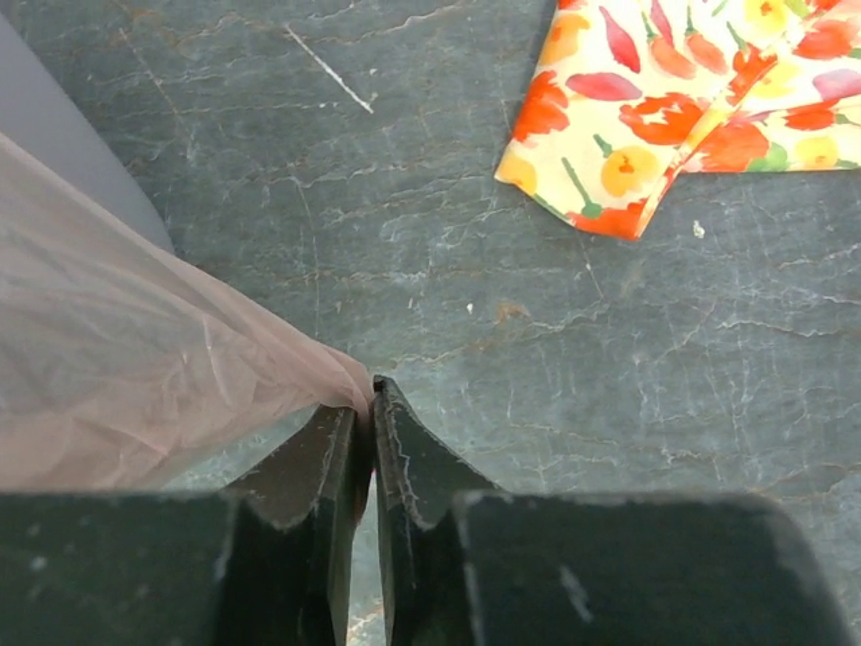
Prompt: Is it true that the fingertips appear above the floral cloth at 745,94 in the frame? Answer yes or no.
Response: No

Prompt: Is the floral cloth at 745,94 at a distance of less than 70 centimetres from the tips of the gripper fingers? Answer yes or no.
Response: Yes

